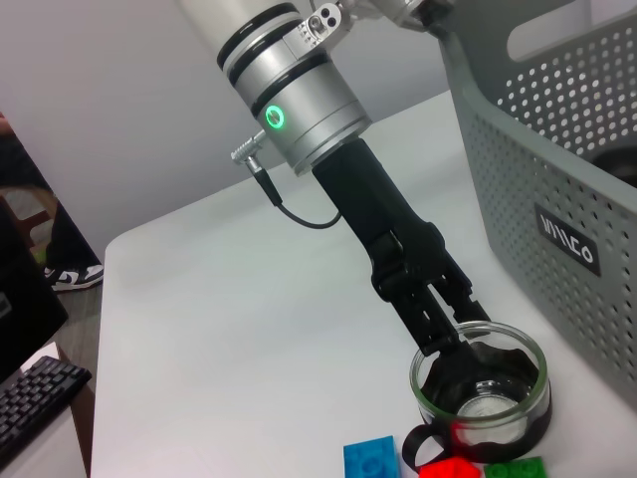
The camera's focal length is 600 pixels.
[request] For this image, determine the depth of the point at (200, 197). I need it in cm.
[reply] 81.0 cm.
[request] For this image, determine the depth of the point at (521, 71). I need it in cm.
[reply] 47.2 cm.
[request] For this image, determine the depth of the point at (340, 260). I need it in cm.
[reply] 55.0 cm.
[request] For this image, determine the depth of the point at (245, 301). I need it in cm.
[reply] 54.6 cm.
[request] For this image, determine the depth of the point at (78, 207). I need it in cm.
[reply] 78.7 cm.
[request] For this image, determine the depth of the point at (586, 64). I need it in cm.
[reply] 48.4 cm.
